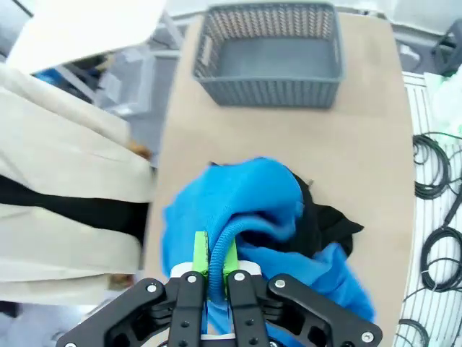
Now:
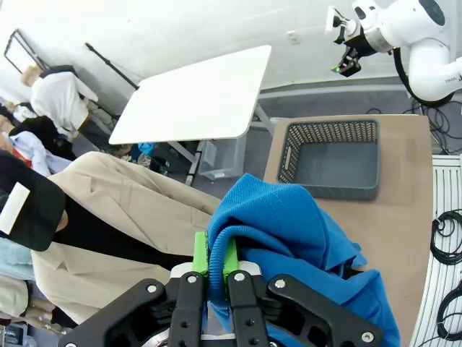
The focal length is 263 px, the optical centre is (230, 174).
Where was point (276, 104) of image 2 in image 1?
hidden
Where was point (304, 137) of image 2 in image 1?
[229, 29]
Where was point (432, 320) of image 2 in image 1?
[415, 268]
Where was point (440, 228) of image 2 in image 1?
[414, 154]
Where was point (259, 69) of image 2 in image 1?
out of view
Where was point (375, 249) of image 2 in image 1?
[342, 174]
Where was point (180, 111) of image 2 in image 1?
[74, 29]
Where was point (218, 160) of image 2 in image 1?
[122, 96]
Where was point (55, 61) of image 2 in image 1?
out of view
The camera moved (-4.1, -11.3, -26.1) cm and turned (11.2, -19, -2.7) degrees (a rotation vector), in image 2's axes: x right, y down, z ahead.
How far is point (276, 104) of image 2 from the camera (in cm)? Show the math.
In image 1: hidden, so can't triangulate
Estimated depth ≈ 231.4 cm
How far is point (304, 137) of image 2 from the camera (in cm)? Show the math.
In image 1: (229, 29)
Lens distortion: too large to triangulate
Estimated depth ≈ 89.3 cm
